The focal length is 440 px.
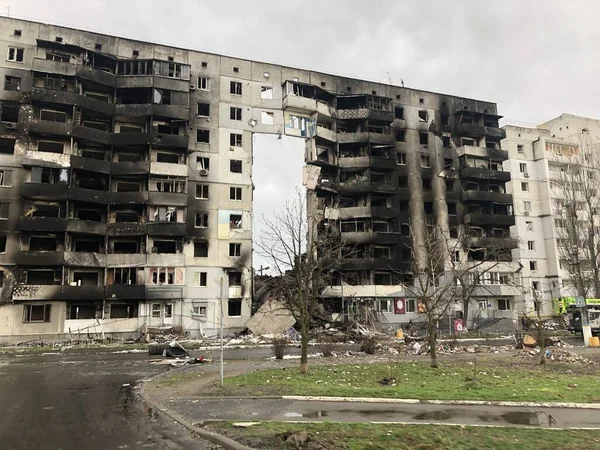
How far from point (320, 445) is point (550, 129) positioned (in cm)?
7760

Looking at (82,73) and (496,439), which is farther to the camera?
(82,73)

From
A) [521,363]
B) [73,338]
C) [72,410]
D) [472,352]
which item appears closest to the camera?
[72,410]

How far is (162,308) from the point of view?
43719mm

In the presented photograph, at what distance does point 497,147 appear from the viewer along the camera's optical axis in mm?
64938

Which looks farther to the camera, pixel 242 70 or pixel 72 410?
pixel 242 70

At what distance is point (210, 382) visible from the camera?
15383mm

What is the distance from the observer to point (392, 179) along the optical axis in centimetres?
5700

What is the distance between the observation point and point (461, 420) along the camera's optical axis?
9914mm

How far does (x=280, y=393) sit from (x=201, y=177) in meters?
38.2

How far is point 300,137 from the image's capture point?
54.4 metres

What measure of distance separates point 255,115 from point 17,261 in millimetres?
28981

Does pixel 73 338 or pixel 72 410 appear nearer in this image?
pixel 72 410

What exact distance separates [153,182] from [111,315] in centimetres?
1415

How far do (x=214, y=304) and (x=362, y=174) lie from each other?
25.3 m

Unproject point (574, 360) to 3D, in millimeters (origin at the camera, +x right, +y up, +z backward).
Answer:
(13944, -6883, -22219)

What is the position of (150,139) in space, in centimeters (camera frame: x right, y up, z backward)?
(-1561, 892, -4566)

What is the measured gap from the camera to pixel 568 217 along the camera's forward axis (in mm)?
57875

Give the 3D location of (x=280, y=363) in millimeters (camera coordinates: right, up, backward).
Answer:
(-972, -6902, -21797)

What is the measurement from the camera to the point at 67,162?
42281mm

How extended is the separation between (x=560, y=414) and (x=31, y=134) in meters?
47.0

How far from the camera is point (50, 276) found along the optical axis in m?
41.4

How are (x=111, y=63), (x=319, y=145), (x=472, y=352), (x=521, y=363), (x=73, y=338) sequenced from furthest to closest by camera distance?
(x=319, y=145) → (x=111, y=63) → (x=73, y=338) → (x=472, y=352) → (x=521, y=363)
